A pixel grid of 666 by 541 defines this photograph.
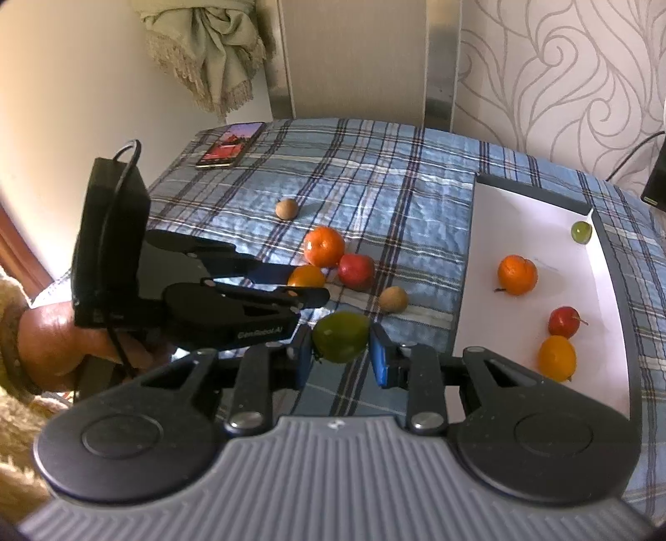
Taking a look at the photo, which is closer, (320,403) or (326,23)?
(320,403)

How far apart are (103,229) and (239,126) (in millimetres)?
519

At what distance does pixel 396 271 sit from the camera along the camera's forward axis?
292 mm

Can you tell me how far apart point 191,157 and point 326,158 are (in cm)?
26.4

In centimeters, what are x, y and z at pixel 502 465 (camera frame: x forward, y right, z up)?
(3.9, 2.9, -3.7)

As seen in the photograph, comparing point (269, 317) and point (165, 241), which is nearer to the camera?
point (269, 317)

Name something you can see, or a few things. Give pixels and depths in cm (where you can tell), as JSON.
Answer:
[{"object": "tray", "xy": [615, 291]}, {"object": "green fruit", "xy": [340, 342], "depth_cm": 13.1}]

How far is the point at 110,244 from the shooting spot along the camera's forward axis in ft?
0.368

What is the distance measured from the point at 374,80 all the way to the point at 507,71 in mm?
262

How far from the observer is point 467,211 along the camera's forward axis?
1.142 feet

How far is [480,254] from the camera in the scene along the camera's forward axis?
0.966ft

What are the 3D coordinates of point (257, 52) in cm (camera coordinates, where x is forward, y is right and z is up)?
(50.2, -15.9, 40.3)

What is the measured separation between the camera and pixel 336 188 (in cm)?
39.2

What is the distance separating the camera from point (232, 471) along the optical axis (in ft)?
0.133

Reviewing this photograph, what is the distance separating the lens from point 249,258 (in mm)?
249

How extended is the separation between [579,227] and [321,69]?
0.528 meters

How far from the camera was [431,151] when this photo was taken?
1.428 feet

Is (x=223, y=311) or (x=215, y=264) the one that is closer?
(x=223, y=311)
